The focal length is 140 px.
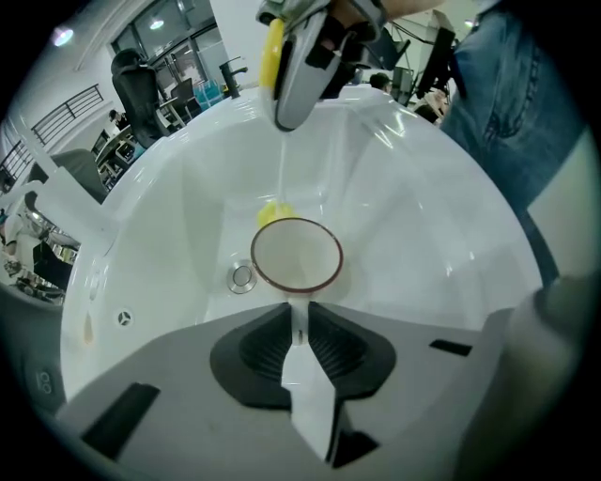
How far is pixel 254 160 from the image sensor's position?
227 millimetres

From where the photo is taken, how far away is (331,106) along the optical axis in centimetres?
16.4

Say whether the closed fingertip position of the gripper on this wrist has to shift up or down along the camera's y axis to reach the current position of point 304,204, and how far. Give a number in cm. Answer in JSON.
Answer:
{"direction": "up", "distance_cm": 11.3}

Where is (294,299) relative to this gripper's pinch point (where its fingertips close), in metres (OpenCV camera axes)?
(-0.011, -0.003, -0.003)

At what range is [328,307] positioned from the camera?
9.6 centimetres

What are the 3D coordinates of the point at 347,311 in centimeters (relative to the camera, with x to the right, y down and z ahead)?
(3.4, 5.2, 8.8)

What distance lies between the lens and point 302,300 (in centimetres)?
10.7

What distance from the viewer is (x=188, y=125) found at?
206 millimetres

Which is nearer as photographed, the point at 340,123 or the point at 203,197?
the point at 340,123

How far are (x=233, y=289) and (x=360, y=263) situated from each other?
8.11 inches

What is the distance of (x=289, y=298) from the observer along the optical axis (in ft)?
0.351

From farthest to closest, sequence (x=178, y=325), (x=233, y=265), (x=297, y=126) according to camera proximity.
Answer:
(x=233, y=265) > (x=178, y=325) > (x=297, y=126)

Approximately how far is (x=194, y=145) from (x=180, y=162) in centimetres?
4.1

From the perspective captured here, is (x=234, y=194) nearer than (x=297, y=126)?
No

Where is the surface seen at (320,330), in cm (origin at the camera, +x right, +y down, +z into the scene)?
(1.5, 6.6, 8.7)

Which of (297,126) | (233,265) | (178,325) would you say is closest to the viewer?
(297,126)

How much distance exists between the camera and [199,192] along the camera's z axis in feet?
0.761

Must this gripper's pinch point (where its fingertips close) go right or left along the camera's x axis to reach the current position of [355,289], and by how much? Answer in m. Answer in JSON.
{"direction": "right", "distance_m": 0.073}

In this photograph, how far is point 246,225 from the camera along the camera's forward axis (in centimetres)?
26.4

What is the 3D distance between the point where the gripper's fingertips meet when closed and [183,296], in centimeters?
19.8

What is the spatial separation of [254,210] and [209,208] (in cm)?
9.2

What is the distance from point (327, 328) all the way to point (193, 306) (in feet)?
0.710

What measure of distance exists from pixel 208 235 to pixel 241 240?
0.210 feet

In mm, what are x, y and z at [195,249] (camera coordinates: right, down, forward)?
(-176, 24, 211)

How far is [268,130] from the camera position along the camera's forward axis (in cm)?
19.2

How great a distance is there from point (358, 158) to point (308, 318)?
209 mm

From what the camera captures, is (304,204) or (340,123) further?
(304,204)
